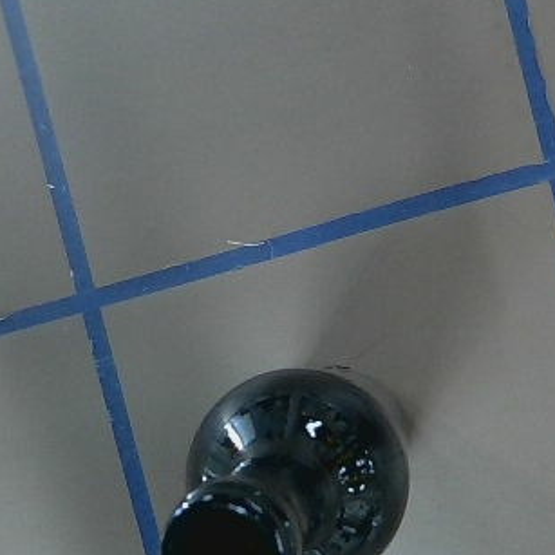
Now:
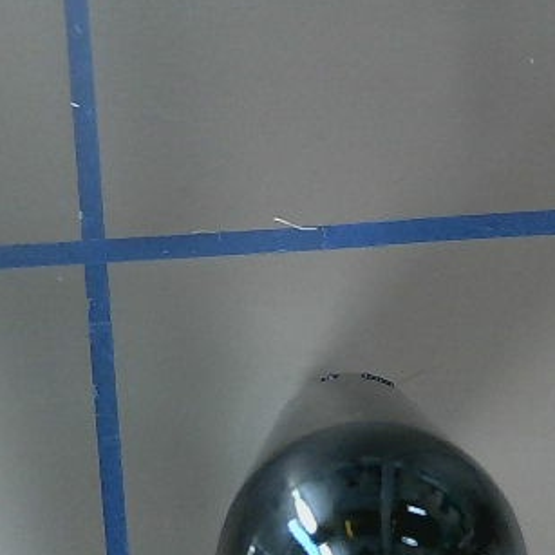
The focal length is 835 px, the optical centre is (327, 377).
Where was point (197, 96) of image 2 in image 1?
[146, 157]
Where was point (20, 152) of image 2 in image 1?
[15, 234]
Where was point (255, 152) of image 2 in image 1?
[201, 192]
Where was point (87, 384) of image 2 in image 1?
[102, 411]
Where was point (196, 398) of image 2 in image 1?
[193, 405]
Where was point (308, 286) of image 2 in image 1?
[266, 291]
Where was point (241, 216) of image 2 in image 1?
[200, 245]
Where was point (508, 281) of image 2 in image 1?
[432, 251]
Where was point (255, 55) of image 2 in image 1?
[186, 114]
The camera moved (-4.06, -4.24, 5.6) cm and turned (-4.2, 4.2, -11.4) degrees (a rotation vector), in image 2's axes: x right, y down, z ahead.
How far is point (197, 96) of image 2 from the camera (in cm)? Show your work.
In image 1: (146, 157)
Lens distortion: small
Corrected for the turn = (146, 157) rotated by (4.2, -4.2, 11.4) degrees = (132, 47)
Shift in x = 132 - 197 = -65 px
Pixels from centre = 132 - 327 = -195 px
Depth = (focal length * move right - pixels from centre * move ahead) / shift = (835 * (-4.06) - (-195) * 5.6) / (-65) = (-3390.1 - (-1092)) / (-65) = -2298.1 / (-65) = 35.4 cm
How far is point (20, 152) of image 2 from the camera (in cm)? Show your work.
In image 1: (15, 234)
Lens distortion: small
Corrected for the turn = (15, 234) rotated by (4.2, -4.2, 11.4) degrees = (-20, 97)
Shift in y = 97 - 152 = -55 px
Pixels from centre = 97 - 377 = -280 px
Depth = (focal length * move down - pixels from centre * move ahead) / shift = (835 * (-4.24) - (-280) * 5.6) / (-55) = (-3540.4 - (-1568)) / (-55) = -1972.4 / (-55) = 35.9 cm
